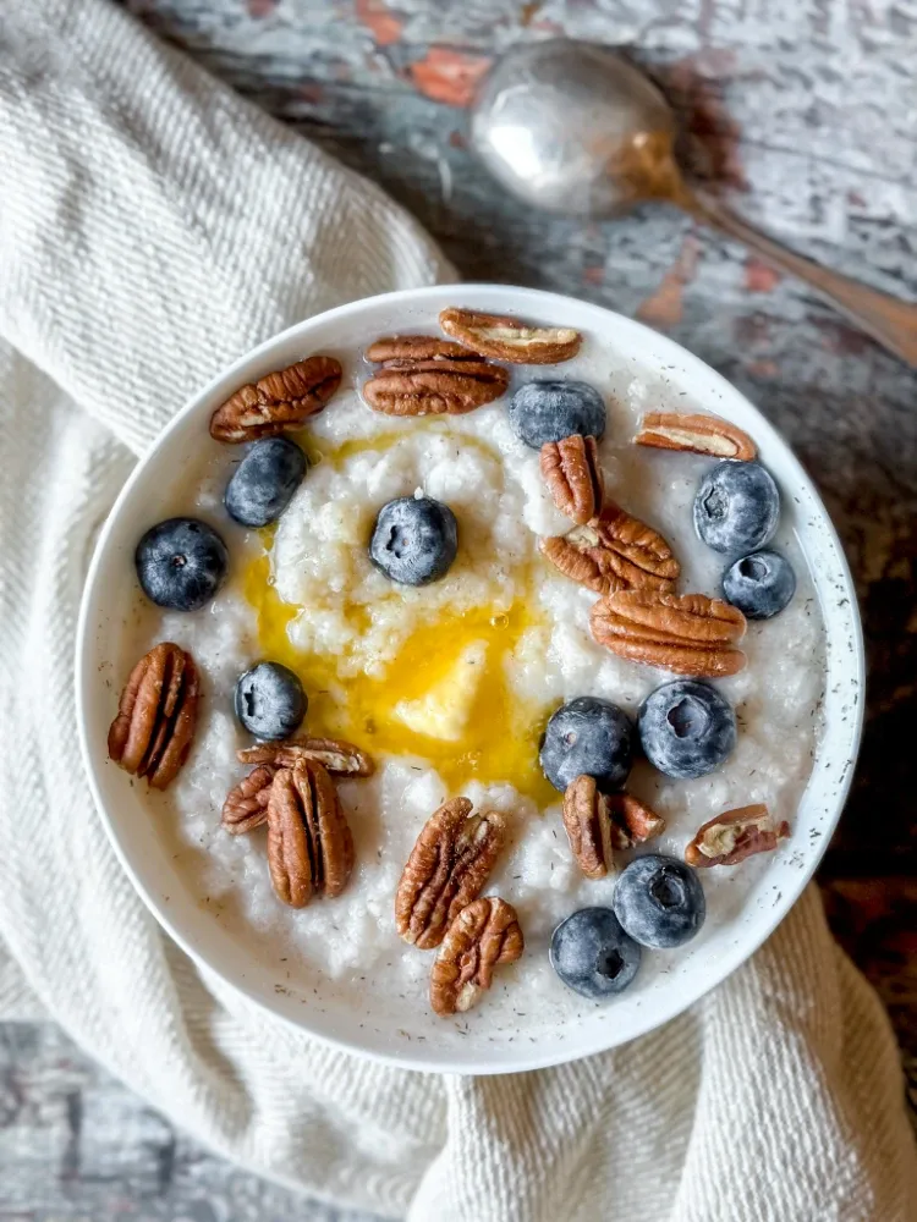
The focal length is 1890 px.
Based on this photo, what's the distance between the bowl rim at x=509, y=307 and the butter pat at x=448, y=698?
Roughly 7.8 centimetres.

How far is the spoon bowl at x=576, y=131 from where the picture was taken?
Roughly 42.0 centimetres.

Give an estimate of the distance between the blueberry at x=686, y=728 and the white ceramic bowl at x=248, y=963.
Roughly 10.0 centimetres.

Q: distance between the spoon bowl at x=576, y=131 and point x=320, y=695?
Roughly 14.2 centimetres.

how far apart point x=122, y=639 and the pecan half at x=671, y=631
Roughly 10.9 centimetres.

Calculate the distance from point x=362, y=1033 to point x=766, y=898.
Roughly 8.4 centimetres.

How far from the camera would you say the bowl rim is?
Roughly 37.1 centimetres.

